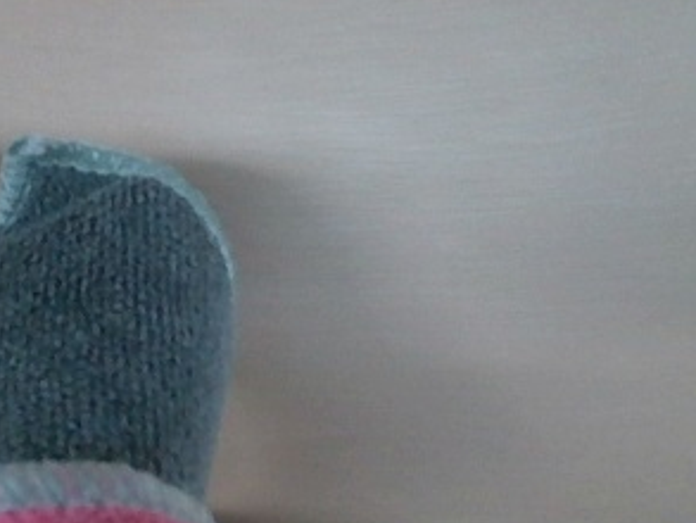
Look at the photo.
What's the depth to the cloth at (100, 500)? In centimetres, please. No need to be exact.
11
I'm wondering how far the surface at (352, 393) is from the cloth at (100, 500). In centimetres, please. No need to be exact.
9
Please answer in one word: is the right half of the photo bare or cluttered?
Bare
In three-dimensional space, how far apart are the surface at (32, 507) and the surface at (502, 483)? In centimetres, please. No need to be exact.
12
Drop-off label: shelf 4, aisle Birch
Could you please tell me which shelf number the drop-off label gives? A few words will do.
Shelf 4
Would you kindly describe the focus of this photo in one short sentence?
The photo is soft and slightly blurry.
The surface at (388, 65) from the surface at (89, 93), distance? In centimetres, please. No need to be exact.
6
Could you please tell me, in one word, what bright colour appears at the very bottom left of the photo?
Pink
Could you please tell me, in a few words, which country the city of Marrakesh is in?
Morocco
